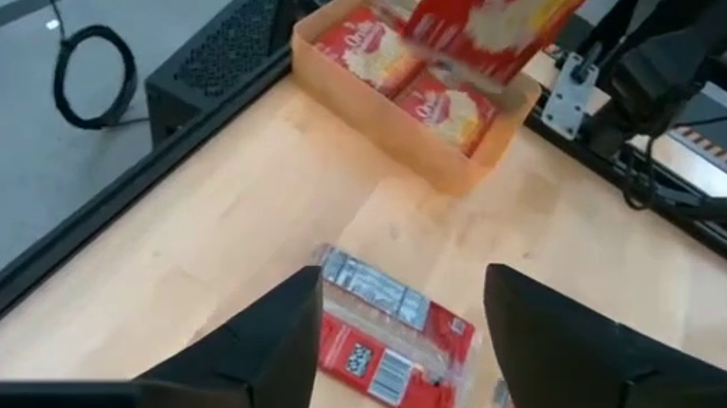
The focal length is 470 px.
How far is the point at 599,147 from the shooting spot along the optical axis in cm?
59.5

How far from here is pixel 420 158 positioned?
0.496 m

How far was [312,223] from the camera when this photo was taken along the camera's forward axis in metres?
0.442

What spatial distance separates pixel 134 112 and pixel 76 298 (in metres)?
1.212

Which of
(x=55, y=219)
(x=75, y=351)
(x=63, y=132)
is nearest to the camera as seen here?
(x=75, y=351)

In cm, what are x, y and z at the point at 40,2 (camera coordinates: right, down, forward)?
(-105.8, -66.2, 151.2)

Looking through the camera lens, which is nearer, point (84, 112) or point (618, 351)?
point (618, 351)

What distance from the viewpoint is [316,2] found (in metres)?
0.552

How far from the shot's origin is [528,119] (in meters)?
0.608

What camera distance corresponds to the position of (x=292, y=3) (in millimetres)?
564

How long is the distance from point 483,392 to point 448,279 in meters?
0.107

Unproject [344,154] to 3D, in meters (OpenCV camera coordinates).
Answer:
(-0.021, -0.053, 0.497)

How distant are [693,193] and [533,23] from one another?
33.5cm

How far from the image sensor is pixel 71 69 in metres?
1.357

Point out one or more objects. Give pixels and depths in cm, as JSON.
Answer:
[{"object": "basket", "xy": [395, 56], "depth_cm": 56.3}]

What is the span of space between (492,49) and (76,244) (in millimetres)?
459

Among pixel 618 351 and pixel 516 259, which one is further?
pixel 516 259

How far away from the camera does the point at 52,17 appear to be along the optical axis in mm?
1492
